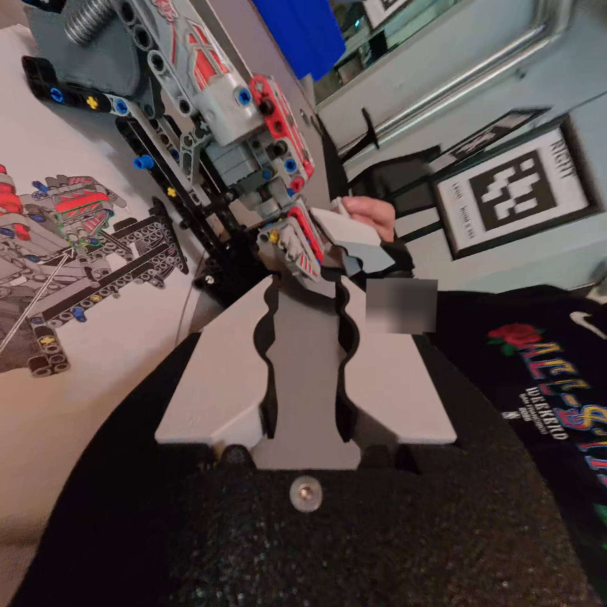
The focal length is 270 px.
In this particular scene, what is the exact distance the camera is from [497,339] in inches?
13.91

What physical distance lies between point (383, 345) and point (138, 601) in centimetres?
7.7

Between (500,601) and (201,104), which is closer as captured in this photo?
(500,601)

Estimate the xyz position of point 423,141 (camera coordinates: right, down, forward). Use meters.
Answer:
(1.510, -2.034, 3.410)

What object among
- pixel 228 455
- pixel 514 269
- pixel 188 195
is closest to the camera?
pixel 228 455

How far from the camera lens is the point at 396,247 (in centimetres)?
22.1

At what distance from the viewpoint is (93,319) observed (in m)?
0.117

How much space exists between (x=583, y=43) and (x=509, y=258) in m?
2.168

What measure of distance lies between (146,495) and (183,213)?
0.137 metres

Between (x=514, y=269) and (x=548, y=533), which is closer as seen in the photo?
(x=548, y=533)

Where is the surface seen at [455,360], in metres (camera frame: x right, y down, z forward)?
(0.206, 0.077, 0.361)

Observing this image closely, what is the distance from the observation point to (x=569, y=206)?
0.616 m

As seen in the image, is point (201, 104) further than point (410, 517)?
Yes

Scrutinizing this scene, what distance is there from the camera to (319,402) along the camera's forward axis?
257 millimetres

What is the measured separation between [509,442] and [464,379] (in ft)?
0.062

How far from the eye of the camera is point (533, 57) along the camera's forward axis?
2.870 metres

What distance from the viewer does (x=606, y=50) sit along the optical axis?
2.531 metres

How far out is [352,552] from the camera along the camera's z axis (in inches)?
1.66

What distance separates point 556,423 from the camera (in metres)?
0.268

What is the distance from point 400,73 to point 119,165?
4.272m

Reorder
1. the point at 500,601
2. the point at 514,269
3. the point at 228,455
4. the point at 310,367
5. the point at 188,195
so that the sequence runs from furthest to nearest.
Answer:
the point at 514,269 > the point at 310,367 > the point at 188,195 > the point at 228,455 > the point at 500,601

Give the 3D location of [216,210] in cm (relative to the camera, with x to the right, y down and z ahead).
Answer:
(-4.7, -5.0, 14.8)

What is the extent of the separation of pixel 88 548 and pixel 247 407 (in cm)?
3.6
